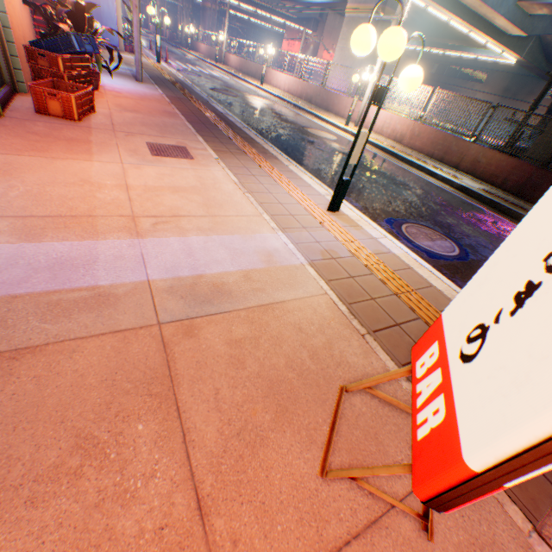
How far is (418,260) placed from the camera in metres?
4.21

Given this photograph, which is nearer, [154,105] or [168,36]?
[154,105]

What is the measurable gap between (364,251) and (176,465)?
9.78 ft

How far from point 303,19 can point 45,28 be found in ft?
157

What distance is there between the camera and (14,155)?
10.8 ft

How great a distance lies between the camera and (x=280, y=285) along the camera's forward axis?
2598mm

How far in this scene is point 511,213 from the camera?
7.73 metres

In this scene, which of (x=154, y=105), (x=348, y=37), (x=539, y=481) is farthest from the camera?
(x=348, y=37)

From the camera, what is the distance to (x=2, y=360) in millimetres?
1501

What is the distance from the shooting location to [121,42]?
1453 cm

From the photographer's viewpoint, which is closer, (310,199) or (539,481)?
(539,481)

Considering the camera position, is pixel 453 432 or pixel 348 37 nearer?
pixel 453 432

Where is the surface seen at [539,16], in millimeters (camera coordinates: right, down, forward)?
(17513, -17226, 18344)

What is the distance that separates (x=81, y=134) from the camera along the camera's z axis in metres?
4.34

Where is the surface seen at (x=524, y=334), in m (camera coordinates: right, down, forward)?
(0.75, 0.18, 0.83)

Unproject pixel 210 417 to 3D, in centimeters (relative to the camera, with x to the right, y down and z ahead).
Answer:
(-36, 78, 154)

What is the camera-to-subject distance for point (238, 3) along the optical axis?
36688mm

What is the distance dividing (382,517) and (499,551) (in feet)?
2.01

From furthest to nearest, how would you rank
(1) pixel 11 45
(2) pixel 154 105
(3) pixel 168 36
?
(3) pixel 168 36
(2) pixel 154 105
(1) pixel 11 45

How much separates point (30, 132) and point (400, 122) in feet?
43.6

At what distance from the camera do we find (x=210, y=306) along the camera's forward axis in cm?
217

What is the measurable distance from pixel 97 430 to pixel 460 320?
1.79m

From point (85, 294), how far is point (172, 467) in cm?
134
